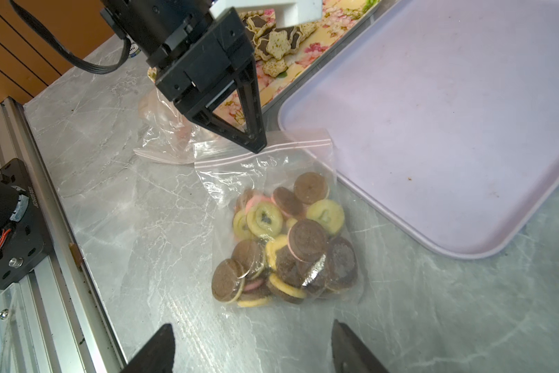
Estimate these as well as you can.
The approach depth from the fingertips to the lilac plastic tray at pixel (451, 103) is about 19 cm.
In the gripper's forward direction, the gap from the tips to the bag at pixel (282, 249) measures 9 cm.
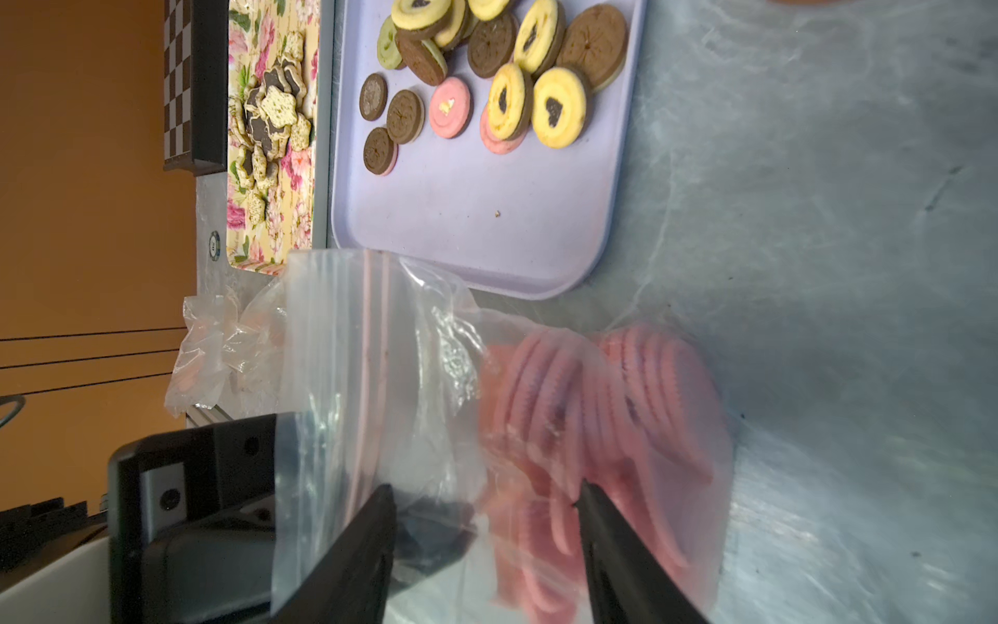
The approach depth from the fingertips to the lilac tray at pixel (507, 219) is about 13 cm.
